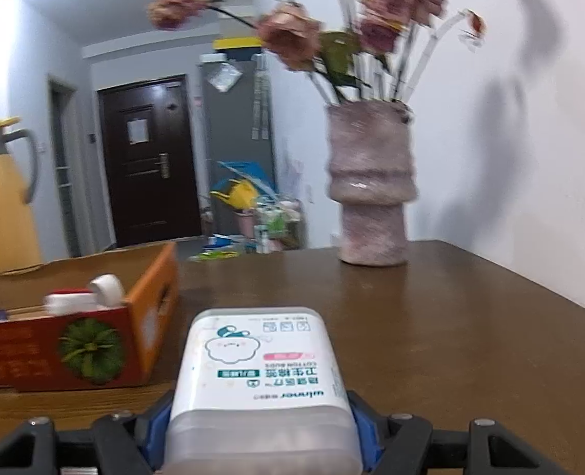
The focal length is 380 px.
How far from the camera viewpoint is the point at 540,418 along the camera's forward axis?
0.656ft

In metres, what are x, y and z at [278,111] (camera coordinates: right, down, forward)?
(-0.091, -0.926, 2.684)

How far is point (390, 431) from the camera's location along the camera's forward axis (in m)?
0.092

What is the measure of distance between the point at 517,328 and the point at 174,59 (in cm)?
496.1

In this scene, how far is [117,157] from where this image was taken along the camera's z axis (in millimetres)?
4463

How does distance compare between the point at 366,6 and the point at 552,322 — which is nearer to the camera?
the point at 552,322

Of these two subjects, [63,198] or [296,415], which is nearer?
[296,415]

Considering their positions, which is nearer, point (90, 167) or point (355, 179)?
point (355, 179)

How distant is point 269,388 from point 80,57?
5.065 meters

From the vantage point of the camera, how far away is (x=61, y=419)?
22.5cm

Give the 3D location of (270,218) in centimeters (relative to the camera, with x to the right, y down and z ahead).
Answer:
(-11.9, -10.7, 208.5)

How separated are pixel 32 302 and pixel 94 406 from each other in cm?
31.2

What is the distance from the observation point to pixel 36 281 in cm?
45.4

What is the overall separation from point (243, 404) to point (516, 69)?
580 millimetres

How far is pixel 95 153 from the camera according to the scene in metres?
4.243

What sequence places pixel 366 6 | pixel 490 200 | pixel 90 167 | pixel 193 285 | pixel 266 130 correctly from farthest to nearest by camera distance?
pixel 90 167 > pixel 266 130 > pixel 490 200 > pixel 193 285 > pixel 366 6

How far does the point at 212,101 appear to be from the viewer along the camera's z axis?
294.9 centimetres

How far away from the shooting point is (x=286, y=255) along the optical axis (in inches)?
25.75

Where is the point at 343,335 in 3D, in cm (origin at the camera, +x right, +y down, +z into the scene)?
(4.8, 9.1, 34.8)

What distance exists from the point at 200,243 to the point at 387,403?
430.7 cm

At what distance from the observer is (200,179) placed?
15.398ft

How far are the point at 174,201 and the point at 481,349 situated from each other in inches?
185.62

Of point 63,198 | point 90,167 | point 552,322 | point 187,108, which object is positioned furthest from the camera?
point 187,108
